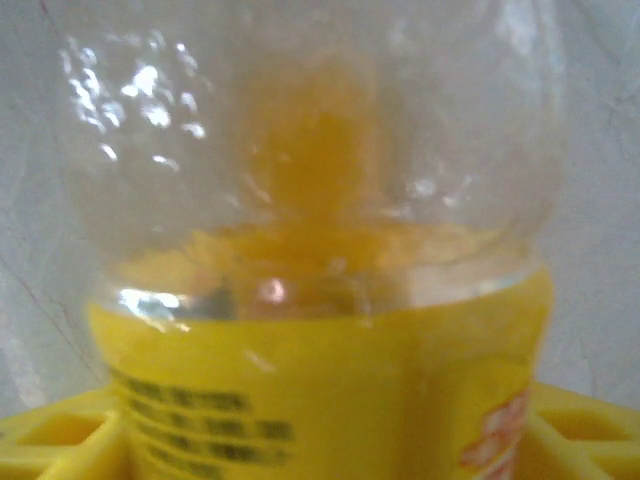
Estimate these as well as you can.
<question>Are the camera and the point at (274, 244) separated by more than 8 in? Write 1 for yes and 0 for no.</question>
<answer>0</answer>
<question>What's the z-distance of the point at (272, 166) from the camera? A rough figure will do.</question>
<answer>approximately 3 in</answer>
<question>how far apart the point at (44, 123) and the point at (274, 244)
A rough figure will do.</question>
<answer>approximately 2 in</answer>
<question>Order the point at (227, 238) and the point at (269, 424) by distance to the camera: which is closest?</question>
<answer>the point at (269, 424)</answer>
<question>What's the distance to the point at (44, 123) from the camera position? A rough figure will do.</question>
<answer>approximately 3 in</answer>
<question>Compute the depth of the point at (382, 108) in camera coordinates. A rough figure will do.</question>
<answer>approximately 4 in</answer>
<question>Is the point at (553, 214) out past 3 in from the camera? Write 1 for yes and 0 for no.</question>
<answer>1</answer>
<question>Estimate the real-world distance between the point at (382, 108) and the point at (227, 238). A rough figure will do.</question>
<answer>approximately 2 in</answer>
